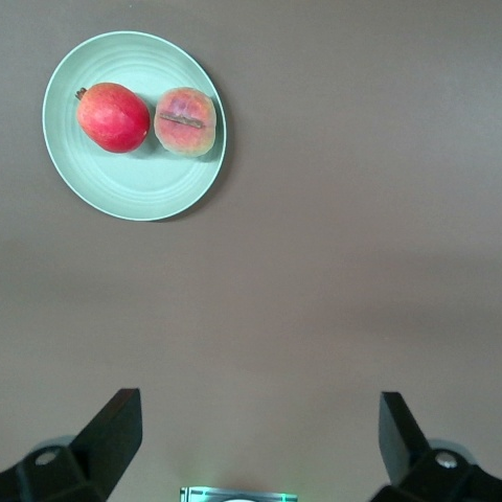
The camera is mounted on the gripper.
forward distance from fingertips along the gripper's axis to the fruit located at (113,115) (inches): 12.3
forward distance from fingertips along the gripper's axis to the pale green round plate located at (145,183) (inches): 15.4
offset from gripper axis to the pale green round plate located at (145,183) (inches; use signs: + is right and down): [-7.1, -4.2]
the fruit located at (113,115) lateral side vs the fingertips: left
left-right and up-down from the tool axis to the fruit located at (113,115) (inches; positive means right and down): [-7.3, -7.1]
